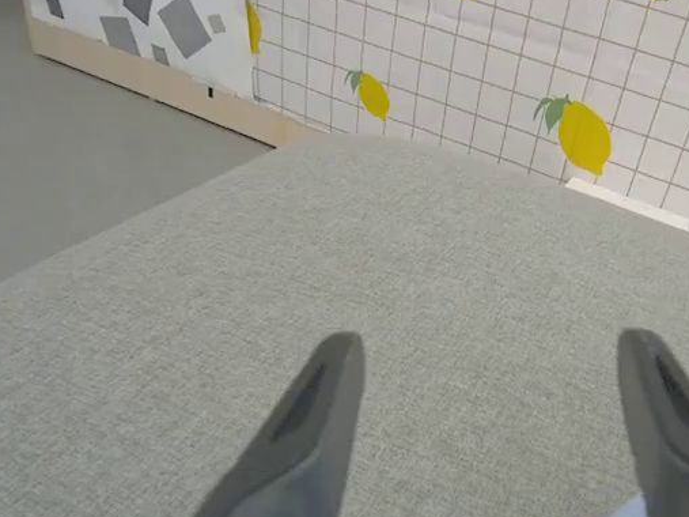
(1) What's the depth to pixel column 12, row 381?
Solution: About 26.8 centimetres.
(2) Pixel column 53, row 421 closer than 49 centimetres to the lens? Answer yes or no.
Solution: Yes.
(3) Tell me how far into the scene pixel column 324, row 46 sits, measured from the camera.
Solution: About 109.4 centimetres.
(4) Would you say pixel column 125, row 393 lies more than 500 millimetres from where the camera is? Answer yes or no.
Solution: No.
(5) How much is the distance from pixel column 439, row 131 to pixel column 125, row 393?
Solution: About 84.6 centimetres.
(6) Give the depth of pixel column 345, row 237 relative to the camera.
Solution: About 35.2 centimetres.
